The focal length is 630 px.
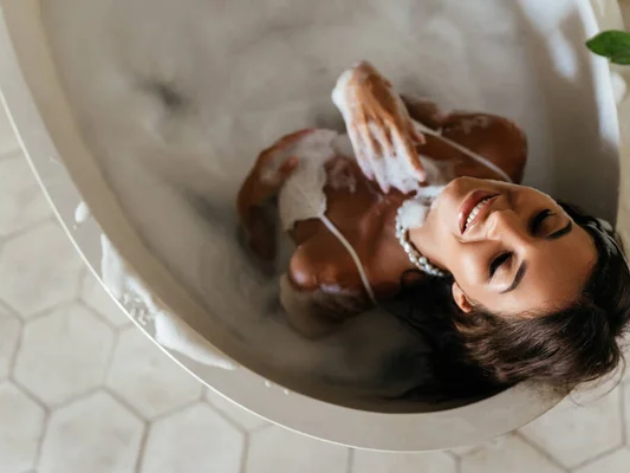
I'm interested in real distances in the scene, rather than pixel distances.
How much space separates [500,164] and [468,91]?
29 cm

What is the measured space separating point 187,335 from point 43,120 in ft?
1.22

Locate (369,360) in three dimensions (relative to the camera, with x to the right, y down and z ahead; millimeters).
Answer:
(94, 214, 1085)

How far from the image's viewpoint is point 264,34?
1.26 m

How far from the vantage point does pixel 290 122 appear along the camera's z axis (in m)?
1.23

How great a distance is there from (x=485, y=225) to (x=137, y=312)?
17.7 inches

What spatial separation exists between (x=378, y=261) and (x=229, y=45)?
0.59 meters

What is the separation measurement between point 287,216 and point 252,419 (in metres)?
0.40

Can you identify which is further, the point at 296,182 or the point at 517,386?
the point at 296,182

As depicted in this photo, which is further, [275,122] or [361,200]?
[275,122]

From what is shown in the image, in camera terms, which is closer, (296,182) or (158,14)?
(296,182)

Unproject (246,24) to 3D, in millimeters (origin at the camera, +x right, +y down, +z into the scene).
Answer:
(-137, -425, 1260)

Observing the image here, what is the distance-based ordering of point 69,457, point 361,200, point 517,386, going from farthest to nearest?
point 69,457, point 361,200, point 517,386

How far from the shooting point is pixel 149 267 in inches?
35.9

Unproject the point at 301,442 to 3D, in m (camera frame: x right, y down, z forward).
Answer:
(-0.02, 0.38, 1.15)

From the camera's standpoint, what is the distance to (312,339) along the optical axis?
106 cm

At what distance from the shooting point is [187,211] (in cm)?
108

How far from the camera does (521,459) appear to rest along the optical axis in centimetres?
112

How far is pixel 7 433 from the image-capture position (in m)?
1.19

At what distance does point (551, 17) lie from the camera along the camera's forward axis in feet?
3.45

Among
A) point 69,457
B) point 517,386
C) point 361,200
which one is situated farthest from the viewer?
point 69,457

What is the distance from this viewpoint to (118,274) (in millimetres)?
826
